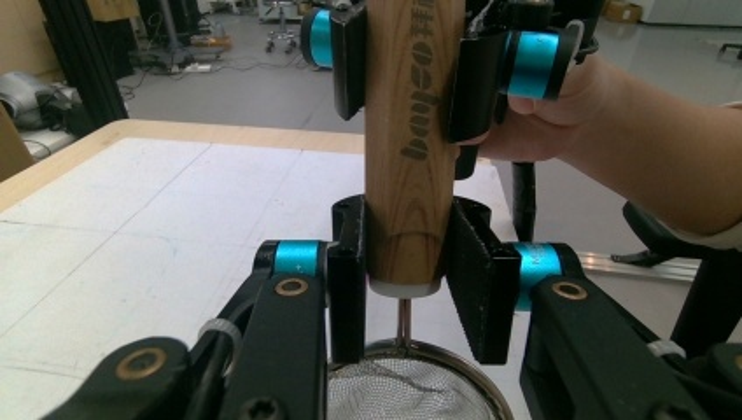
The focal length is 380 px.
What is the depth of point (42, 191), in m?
0.41
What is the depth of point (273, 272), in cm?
7.4
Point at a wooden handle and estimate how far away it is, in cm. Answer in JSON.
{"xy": [415, 27], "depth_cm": 7.9}
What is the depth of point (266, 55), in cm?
332.8
